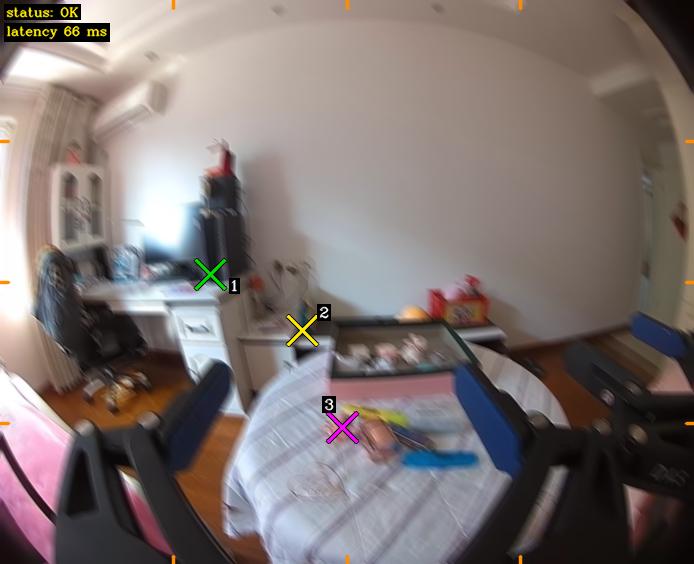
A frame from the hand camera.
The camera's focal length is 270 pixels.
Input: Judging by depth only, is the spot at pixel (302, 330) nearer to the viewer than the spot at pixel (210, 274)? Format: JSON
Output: {"answer": false}
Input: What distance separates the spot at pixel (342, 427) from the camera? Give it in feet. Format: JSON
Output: {"answer_ft": 1.2}
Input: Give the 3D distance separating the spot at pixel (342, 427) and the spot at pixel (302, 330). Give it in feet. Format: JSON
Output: {"answer_ft": 3.9}
